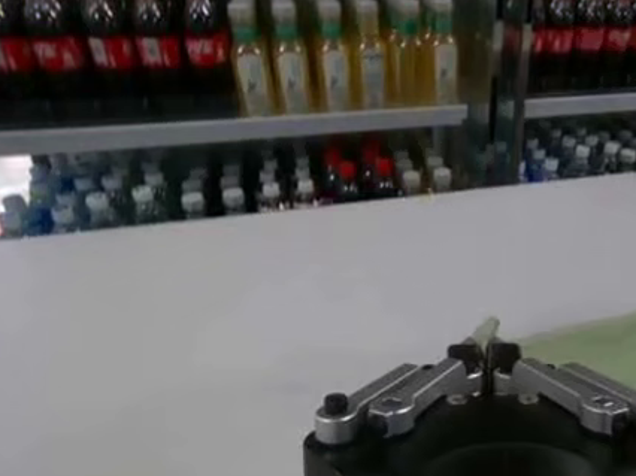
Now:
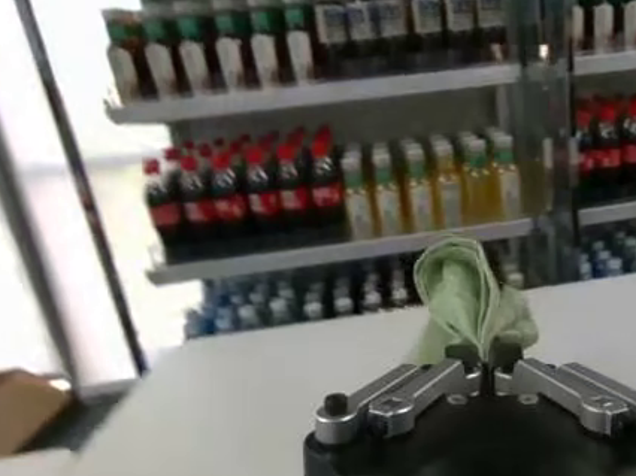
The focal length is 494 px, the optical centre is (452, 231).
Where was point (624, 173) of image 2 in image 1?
[574, 62]
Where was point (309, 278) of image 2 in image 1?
[186, 161]
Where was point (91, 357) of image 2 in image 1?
out of view
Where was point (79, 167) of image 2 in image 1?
out of view
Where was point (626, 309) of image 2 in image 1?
[620, 221]
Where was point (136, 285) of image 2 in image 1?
out of view
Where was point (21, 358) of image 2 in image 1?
out of view
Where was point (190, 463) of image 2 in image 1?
out of view
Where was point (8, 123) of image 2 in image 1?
out of view
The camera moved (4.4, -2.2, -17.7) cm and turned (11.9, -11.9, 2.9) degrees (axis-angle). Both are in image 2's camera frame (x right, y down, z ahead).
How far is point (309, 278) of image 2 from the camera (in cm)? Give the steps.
Same point in image 1: (186, 161)
Lens distortion: small
Without the rotation = (186, 161) rotated by (-11.9, 11.9, -2.9) degrees = (307, 276)
Shift in x = 307 - 309 = -2 px, too small to triangulate
Estimated depth ≈ 133.7 cm
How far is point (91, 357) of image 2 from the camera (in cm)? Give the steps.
Same point in image 1: out of view, so can't triangulate
Estimated depth ≈ 182.8 cm
